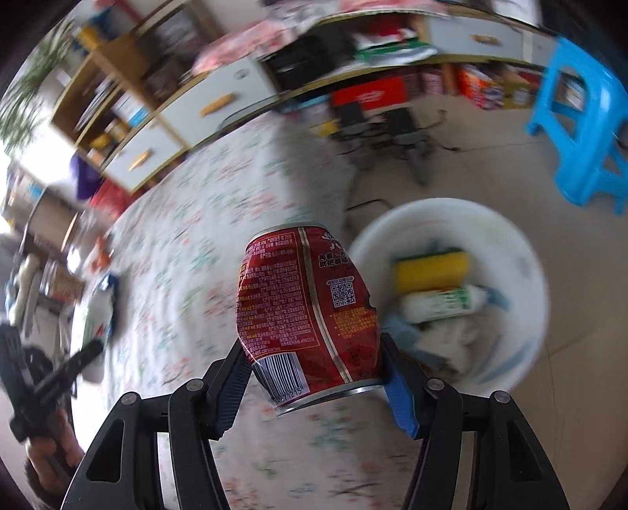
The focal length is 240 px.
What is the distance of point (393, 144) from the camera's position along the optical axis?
530 millimetres

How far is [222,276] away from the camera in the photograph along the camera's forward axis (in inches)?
9.50

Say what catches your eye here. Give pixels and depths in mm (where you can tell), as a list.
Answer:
- dented red can (308, 313): 103 mm
- yellow sponge (431, 268): 249 mm
- green label (443, 302): 250 mm
- white bin (526, 337)
- flowered worktop (188, 251): 281 mm

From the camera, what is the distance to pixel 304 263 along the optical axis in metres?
0.107

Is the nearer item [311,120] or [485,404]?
[485,404]

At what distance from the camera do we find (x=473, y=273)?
260 millimetres

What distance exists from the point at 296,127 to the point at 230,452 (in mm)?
456

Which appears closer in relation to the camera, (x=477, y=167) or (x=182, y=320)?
(x=182, y=320)

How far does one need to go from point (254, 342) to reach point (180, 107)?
0.846 metres

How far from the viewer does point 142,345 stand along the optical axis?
25.7cm

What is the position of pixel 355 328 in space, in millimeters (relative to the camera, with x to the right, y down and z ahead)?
(17, 23, 102)

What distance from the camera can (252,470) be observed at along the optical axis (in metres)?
0.152

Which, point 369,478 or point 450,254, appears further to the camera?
point 450,254

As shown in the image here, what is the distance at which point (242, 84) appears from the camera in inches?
21.24

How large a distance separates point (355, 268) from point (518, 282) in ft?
0.593

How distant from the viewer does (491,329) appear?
0.231 metres

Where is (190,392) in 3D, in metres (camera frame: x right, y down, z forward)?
(-0.043, 0.040, 0.068)

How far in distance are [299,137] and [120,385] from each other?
19.15 inches
